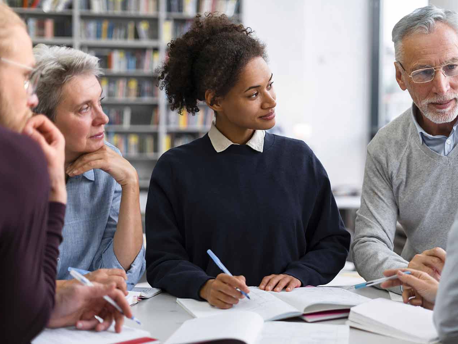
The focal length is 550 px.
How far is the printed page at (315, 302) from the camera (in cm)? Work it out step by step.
Edges: (283, 301), (365, 297)
Physical size ≈ 20.1 cm
Size in pixels = sqrt((365 - 283)^2 + (301 - 297)^2) = 82 px
Distance = focal length * physical size / size in pixels = 550 * 20.1 / 82 = 134.8 cm
